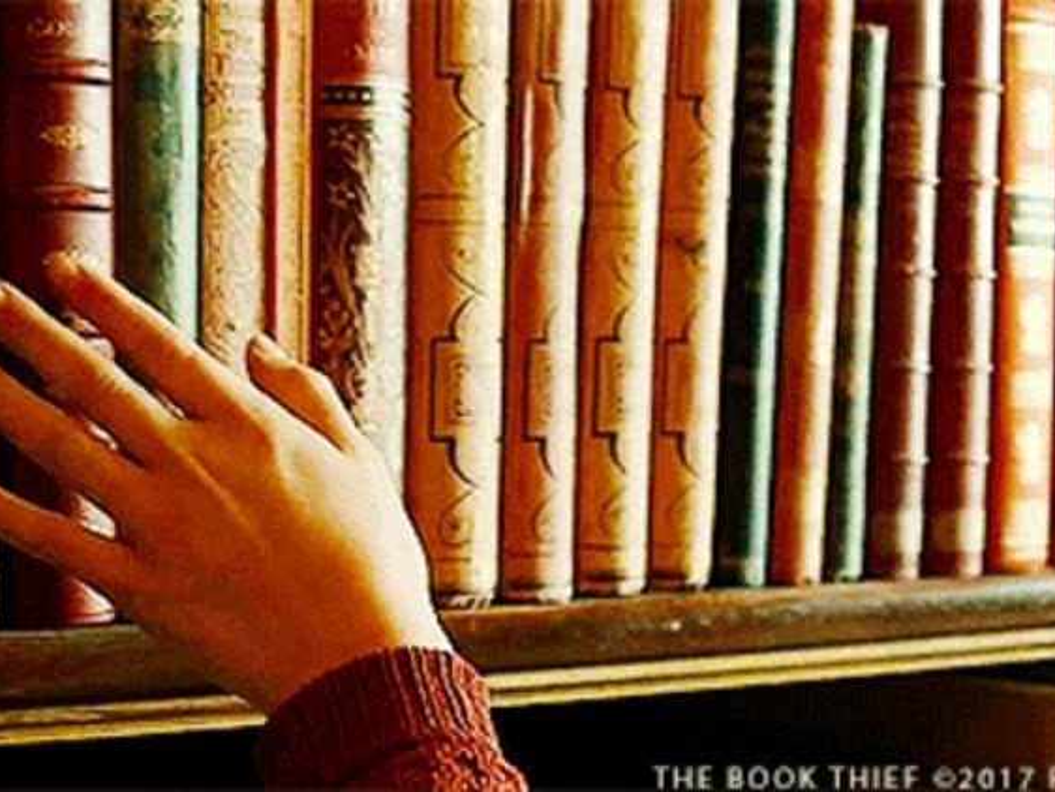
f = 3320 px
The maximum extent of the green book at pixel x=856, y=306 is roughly 19.5 centimetres.
